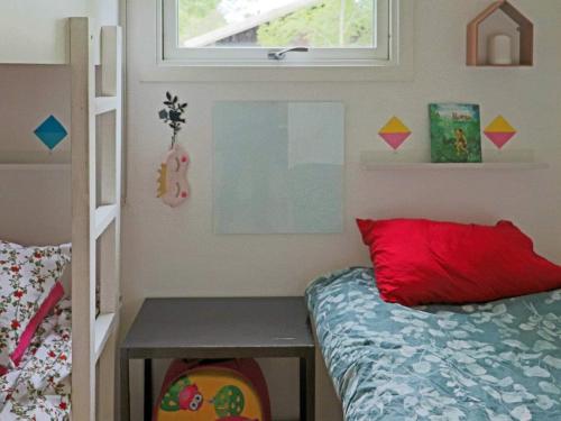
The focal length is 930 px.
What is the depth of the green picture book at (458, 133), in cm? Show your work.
Opposite edges: (455, 102), (455, 163)
Real size ~ 20.4 cm
Size in pixels = 163 - 102 = 61 px
Distance from the camera = focal length * real size / size in pixels = 930 * 20.4 / 61 = 311.0 cm
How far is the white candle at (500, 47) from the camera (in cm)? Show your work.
Opposite edges: (500, 34), (500, 65)
Real size ~ 10.5 cm
Size in pixels = 65 - 34 = 31 px
Distance from the camera = focal length * real size / size in pixels = 930 * 10.5 / 31 = 315.0 cm
